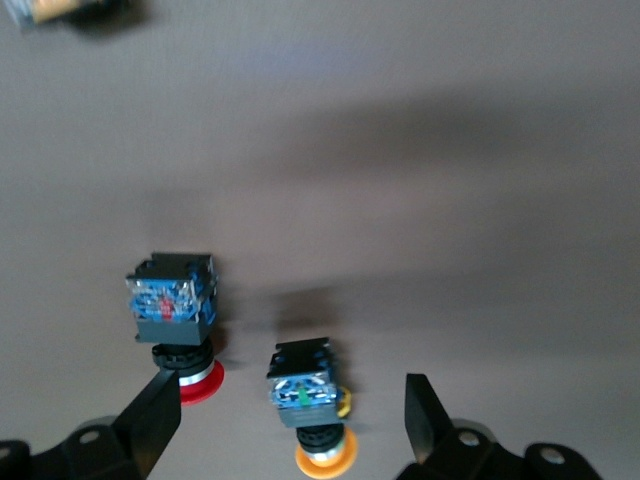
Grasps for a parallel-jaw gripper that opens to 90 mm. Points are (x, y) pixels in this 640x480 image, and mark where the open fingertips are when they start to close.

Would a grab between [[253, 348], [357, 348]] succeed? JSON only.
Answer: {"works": true}

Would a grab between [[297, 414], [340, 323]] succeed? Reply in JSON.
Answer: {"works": true}

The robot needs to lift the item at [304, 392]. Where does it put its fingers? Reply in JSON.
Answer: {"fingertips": [[244, 378], [384, 398]]}

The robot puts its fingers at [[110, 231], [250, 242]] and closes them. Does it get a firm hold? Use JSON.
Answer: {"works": false, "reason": "misses"}

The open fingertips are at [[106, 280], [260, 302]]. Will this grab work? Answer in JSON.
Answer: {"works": true}

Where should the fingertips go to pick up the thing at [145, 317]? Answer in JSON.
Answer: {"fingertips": [[135, 252], [229, 372]]}

